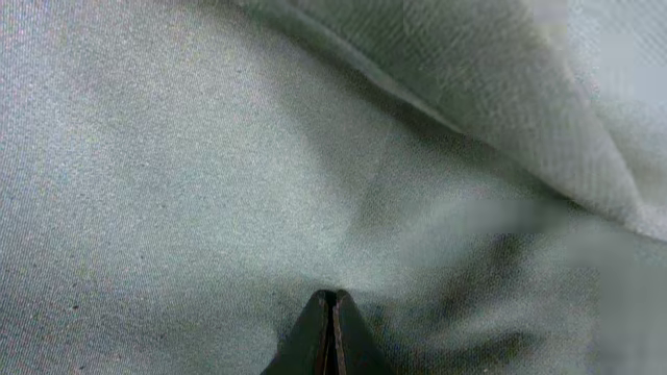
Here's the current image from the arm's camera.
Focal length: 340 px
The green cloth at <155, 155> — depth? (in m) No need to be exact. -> It's roughly 0.09 m from the lens.
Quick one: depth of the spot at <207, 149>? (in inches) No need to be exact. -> About 4 in.
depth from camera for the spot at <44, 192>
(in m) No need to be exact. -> It's roughly 0.08 m from the lens.
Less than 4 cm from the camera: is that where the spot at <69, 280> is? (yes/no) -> no
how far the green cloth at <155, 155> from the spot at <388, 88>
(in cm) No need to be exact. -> The distance is about 7 cm.
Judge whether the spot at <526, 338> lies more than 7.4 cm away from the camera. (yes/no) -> yes
